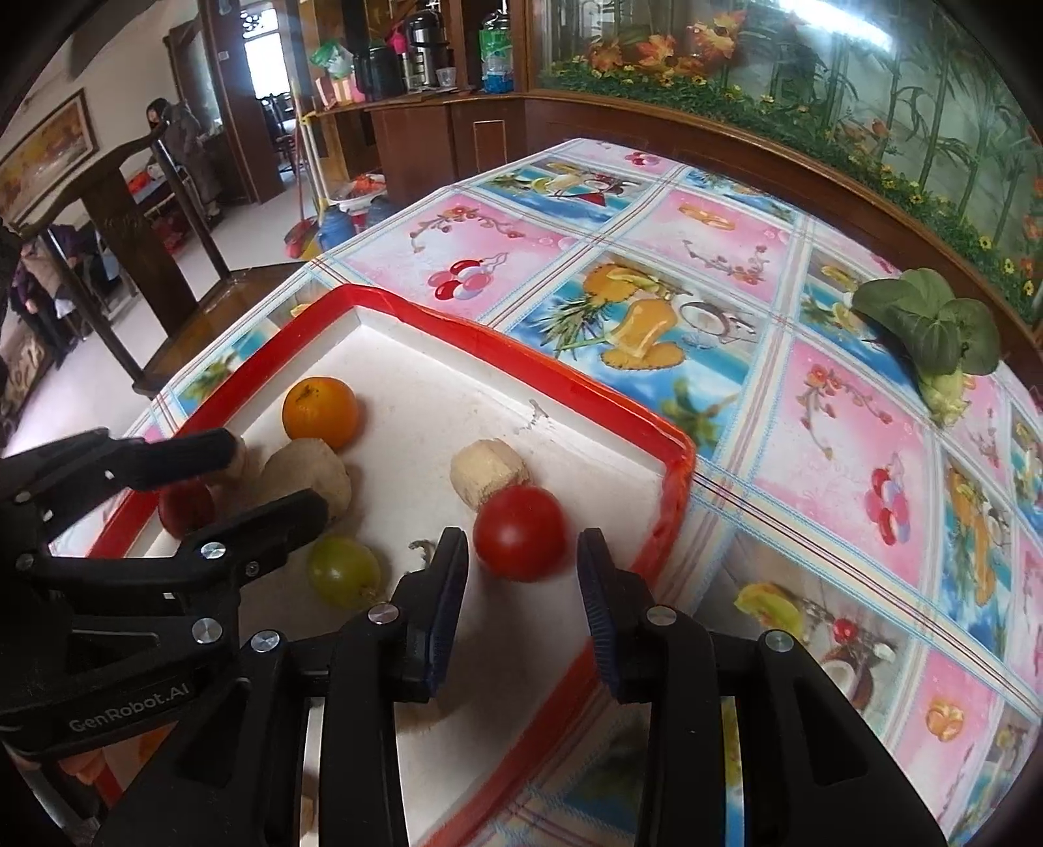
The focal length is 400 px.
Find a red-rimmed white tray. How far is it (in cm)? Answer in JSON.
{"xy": [436, 384], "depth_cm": 18.6}
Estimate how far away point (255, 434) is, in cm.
17.3
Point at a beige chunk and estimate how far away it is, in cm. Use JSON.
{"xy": [487, 466], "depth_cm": 13.4}
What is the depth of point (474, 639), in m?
0.12
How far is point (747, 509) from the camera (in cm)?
14.6
